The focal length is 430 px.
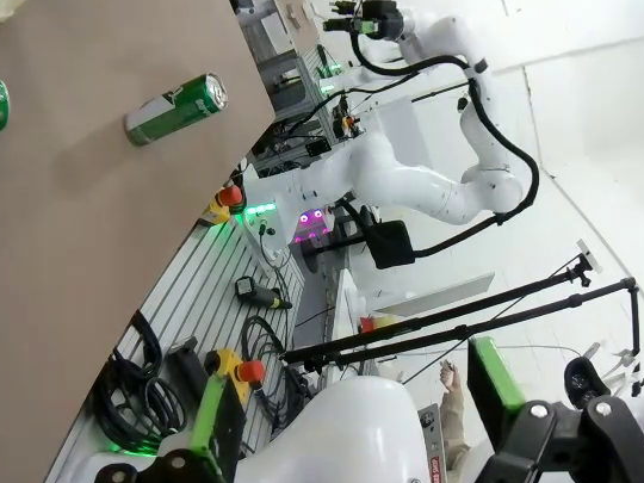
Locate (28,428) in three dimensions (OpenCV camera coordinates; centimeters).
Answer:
(-23.8, 14.8, 26.6)

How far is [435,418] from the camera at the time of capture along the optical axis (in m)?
1.14

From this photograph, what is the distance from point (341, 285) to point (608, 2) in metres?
4.59

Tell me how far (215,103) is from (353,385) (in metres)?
0.34

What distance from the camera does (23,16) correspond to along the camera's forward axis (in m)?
0.33

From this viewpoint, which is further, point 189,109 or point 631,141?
point 631,141

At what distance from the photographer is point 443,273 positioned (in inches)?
154.56

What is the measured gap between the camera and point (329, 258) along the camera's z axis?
4.12m

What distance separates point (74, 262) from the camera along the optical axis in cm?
37.6

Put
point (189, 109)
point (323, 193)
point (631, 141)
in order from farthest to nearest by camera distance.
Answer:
point (631, 141) > point (323, 193) > point (189, 109)

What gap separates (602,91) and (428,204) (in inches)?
179.29

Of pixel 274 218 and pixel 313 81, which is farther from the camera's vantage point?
pixel 313 81

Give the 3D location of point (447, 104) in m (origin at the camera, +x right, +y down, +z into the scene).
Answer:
(1.358, -1.503, 4.398)

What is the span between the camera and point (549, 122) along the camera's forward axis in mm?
4375

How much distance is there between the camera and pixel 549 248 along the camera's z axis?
3.55 metres

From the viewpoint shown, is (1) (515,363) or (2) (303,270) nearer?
(1) (515,363)

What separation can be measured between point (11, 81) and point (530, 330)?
3.39m

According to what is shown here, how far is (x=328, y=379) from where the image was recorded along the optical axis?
1.02 meters

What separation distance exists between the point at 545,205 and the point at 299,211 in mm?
3839

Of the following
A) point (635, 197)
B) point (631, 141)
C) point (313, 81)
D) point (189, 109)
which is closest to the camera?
point (189, 109)

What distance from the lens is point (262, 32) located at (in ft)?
13.02

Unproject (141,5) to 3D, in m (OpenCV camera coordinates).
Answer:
(-0.289, -0.372, 0.571)

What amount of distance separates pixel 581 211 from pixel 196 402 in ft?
13.69
